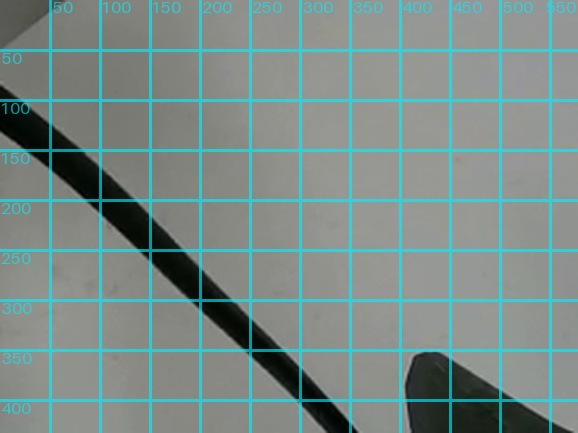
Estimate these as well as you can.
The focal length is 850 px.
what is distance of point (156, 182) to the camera 50.5 centimetres
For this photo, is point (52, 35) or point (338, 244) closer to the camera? Point (338, 244)
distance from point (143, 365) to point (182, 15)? 25.2 centimetres
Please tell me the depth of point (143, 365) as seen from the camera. 44.1 centimetres
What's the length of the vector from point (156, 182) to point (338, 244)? 13.7 centimetres
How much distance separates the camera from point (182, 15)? 57.4 centimetres
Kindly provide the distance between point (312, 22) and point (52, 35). 23.5 centimetres
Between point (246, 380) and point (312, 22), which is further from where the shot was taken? Point (312, 22)
